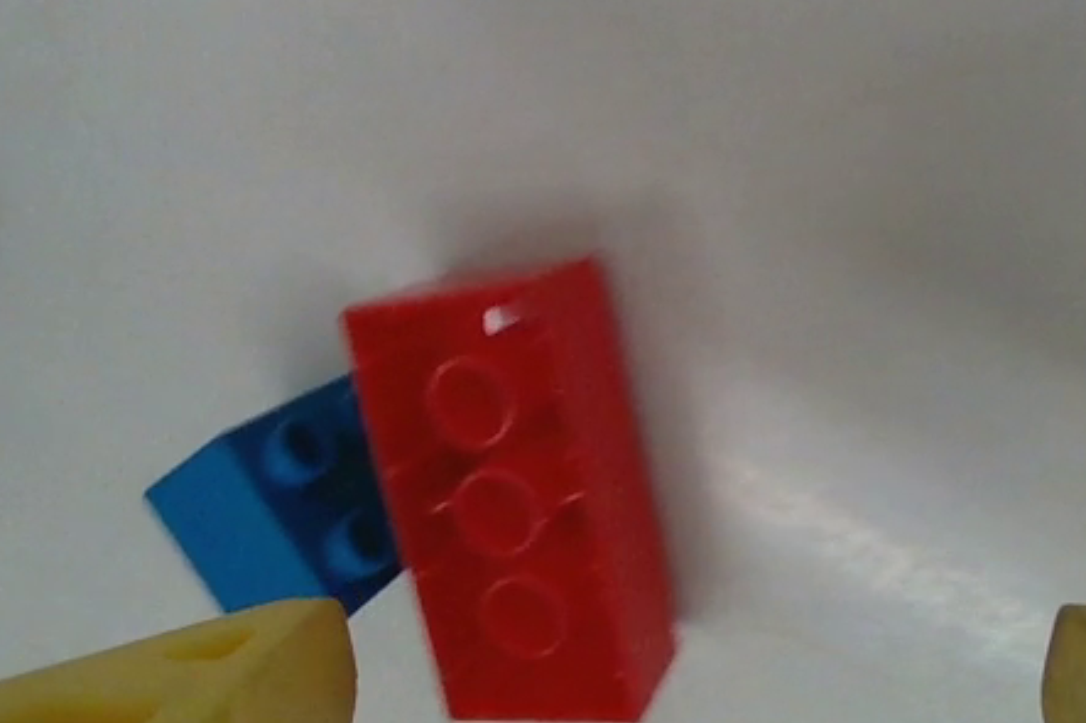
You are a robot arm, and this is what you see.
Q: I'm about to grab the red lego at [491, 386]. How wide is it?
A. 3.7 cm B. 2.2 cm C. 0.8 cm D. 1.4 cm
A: A
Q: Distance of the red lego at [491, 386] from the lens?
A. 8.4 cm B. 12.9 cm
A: B
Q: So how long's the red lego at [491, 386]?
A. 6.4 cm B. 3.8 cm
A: A
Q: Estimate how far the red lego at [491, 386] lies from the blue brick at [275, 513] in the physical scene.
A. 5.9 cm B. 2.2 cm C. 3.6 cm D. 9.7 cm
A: C
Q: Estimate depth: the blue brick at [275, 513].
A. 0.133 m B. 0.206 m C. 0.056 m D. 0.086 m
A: A
